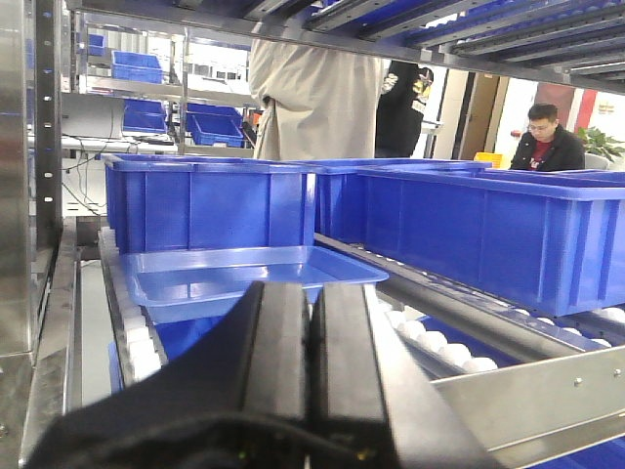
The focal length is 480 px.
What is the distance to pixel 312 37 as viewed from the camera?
1174mm

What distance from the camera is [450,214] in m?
0.786

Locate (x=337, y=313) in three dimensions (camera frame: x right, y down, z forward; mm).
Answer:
(7, 20, 97)

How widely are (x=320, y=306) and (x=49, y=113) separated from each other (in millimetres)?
932

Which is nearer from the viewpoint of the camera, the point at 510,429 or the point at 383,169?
the point at 510,429

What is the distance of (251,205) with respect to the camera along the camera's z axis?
0.804m

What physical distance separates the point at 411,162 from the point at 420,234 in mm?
320

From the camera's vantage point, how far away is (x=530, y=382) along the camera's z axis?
437 millimetres

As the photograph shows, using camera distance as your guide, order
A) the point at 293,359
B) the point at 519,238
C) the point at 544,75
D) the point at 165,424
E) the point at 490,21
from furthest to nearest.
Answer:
the point at 544,75
the point at 490,21
the point at 519,238
the point at 293,359
the point at 165,424

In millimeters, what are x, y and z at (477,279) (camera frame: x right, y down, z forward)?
(270, 104, 744)

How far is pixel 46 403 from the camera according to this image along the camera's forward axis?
1.185 feet

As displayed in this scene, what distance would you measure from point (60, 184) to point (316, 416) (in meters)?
0.937

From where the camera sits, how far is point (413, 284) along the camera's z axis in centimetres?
74.2

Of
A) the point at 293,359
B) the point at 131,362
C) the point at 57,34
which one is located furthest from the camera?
the point at 57,34

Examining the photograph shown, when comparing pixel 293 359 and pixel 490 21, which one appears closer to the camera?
pixel 293 359

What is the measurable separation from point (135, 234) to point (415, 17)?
0.752 m

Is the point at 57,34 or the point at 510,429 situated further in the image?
the point at 57,34

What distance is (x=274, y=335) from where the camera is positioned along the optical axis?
8.7cm

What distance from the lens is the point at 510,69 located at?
1.480 meters

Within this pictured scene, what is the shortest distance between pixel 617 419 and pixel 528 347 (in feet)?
0.351

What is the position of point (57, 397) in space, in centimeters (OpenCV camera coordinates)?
(-18.6, 14.1, 37.1)

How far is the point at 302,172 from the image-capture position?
838mm

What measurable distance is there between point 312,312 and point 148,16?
1057 mm
